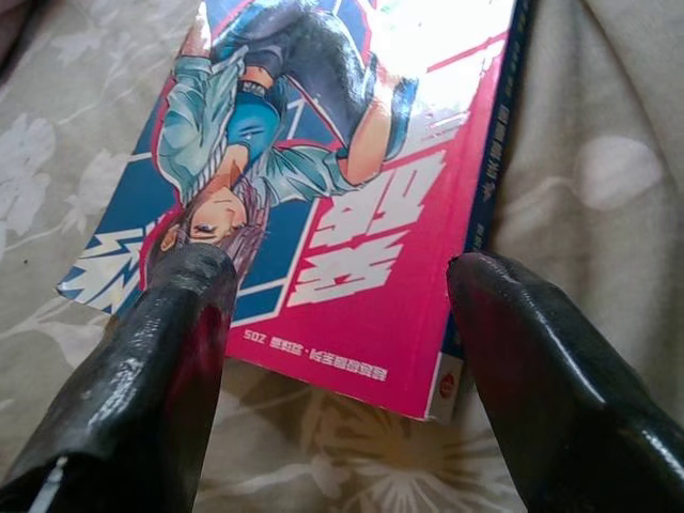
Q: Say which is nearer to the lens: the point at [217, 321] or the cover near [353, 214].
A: The point at [217, 321]
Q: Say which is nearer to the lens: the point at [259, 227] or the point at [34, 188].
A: The point at [259, 227]
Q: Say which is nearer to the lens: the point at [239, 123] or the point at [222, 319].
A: The point at [222, 319]
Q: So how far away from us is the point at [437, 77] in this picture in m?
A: 0.131 meters
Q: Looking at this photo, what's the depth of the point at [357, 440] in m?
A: 0.120 meters
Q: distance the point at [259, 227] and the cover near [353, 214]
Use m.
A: 0.036 meters
